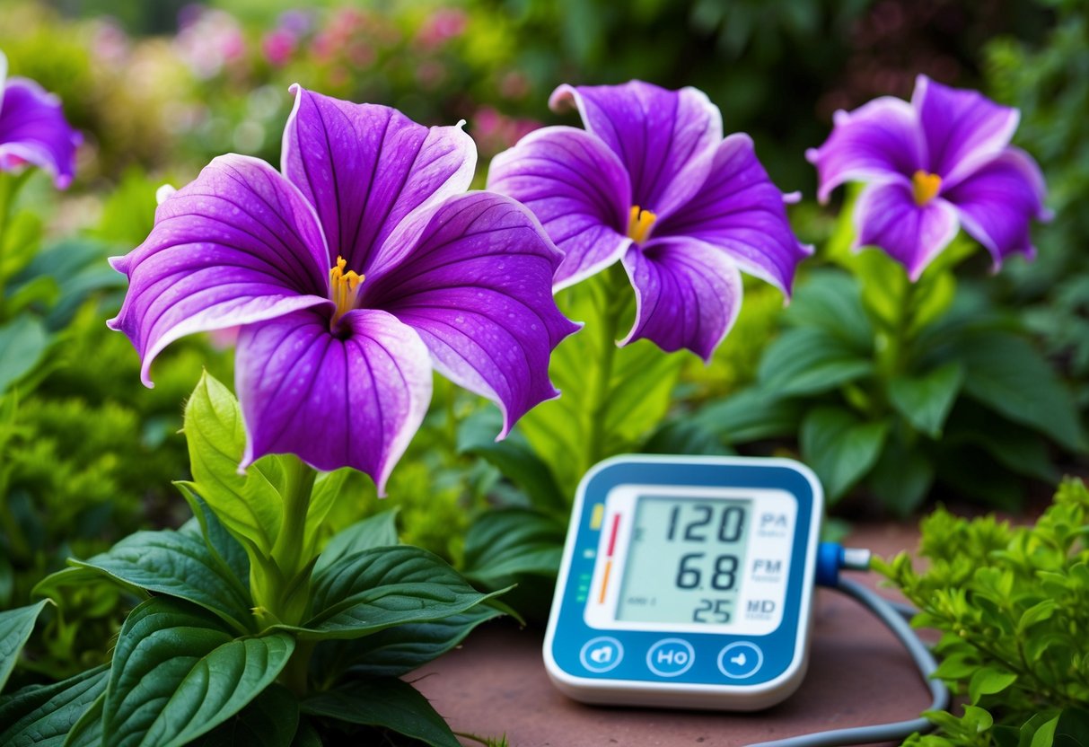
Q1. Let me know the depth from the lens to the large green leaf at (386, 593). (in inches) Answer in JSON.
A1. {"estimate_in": 30.3}

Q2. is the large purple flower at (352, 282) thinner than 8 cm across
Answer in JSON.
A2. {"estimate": false}

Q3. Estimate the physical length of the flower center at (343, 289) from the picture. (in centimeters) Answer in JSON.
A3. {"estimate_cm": 2.8}

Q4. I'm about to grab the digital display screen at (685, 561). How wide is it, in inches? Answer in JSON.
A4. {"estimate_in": 2.5}

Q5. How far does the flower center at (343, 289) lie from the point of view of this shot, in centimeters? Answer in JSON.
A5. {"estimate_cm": 73.4}

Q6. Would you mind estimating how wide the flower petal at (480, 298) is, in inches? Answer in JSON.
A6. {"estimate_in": 3.6}

